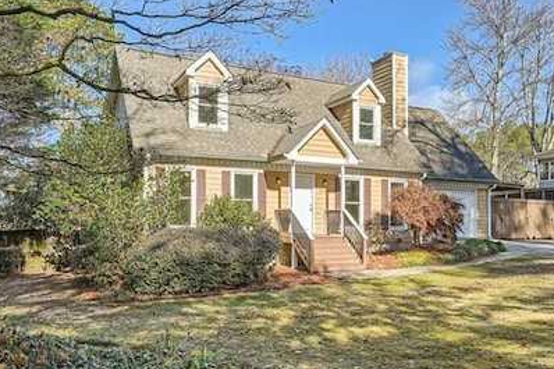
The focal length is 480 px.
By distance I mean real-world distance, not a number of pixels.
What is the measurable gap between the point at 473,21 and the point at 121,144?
23492 mm

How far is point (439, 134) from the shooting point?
66.2ft

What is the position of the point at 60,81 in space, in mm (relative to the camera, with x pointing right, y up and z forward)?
(-9778, 4701, 22784)

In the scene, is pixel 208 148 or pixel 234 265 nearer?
pixel 234 265

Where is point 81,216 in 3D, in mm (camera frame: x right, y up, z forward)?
(-4638, -762, 11959)

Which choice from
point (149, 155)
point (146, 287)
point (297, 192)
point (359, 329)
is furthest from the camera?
point (297, 192)

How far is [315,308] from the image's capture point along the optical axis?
8659mm

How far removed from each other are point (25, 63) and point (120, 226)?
14.3 ft

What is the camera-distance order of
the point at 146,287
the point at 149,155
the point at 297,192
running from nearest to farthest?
the point at 146,287 < the point at 149,155 < the point at 297,192

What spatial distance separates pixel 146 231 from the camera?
38.1 feet

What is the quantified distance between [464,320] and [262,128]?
10.1m

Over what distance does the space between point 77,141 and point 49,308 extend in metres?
5.23

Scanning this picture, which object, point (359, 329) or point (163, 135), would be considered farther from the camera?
point (163, 135)

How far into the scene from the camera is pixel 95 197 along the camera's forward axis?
11.2m

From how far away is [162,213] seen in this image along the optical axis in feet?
39.2

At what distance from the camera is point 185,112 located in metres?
14.8

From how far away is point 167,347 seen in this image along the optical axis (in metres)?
5.54

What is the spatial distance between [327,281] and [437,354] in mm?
6198

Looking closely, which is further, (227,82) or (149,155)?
(149,155)

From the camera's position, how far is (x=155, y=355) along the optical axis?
5.36m

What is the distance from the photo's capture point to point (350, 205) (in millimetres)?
16240

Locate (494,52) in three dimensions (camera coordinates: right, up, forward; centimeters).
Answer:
(1329, 807, 2815)

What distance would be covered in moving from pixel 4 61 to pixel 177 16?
415 cm
